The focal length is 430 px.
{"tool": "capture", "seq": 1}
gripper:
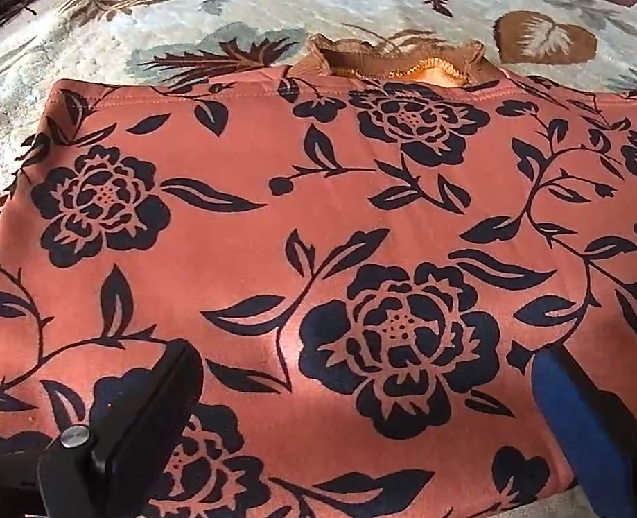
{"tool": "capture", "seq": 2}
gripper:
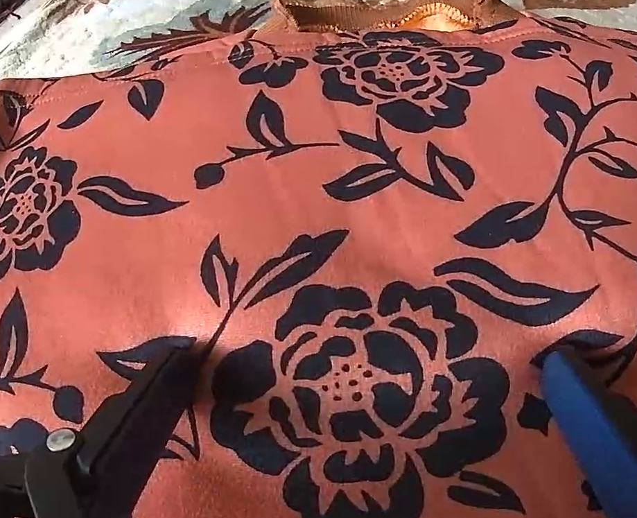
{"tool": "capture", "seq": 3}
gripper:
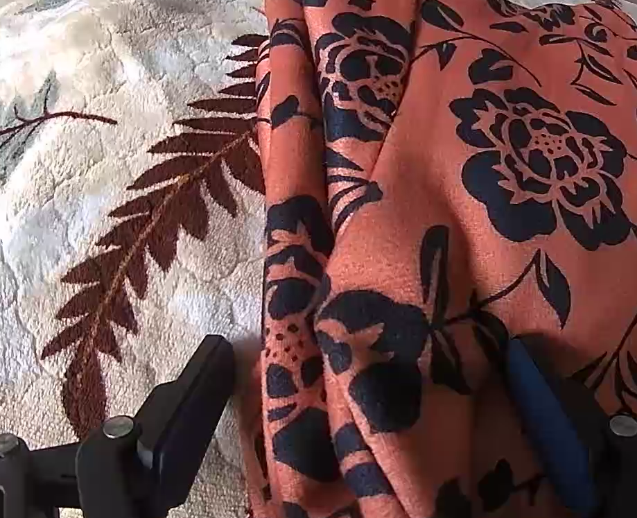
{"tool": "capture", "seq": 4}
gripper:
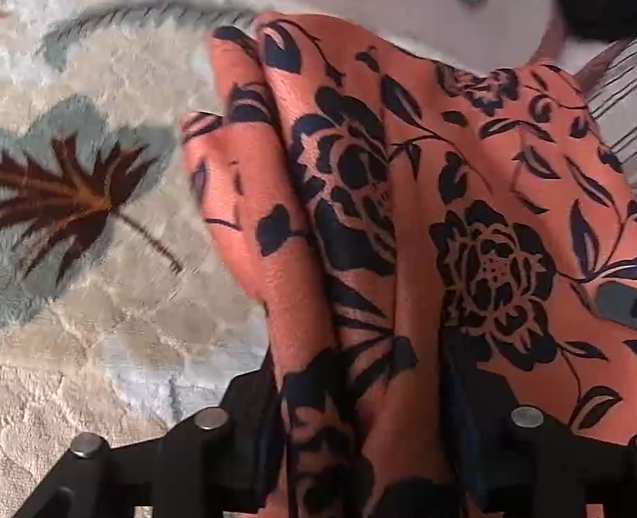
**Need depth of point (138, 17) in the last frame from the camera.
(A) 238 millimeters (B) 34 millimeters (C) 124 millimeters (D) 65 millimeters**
(A)

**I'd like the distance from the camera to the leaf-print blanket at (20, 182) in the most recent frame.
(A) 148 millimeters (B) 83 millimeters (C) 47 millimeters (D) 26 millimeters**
(A)

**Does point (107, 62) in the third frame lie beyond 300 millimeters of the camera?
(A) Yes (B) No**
(B)

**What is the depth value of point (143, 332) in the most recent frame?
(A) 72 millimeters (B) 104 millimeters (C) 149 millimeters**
(C)

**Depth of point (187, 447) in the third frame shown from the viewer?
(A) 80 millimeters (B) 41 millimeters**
(A)

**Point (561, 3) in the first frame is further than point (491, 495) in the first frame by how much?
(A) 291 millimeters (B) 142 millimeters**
(A)

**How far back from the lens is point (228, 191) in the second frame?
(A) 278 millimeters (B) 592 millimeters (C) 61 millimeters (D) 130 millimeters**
(D)

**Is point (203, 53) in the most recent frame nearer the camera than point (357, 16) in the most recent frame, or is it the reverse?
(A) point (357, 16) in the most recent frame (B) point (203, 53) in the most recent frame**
(B)

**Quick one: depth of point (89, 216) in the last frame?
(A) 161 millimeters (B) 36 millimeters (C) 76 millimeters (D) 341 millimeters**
(A)

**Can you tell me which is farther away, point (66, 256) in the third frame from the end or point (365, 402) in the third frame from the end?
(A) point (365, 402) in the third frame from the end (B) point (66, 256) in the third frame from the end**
(B)

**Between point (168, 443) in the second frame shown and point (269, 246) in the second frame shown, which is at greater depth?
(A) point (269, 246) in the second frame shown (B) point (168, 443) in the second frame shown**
(A)

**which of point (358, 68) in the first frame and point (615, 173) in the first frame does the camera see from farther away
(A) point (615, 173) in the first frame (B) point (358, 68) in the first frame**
(B)

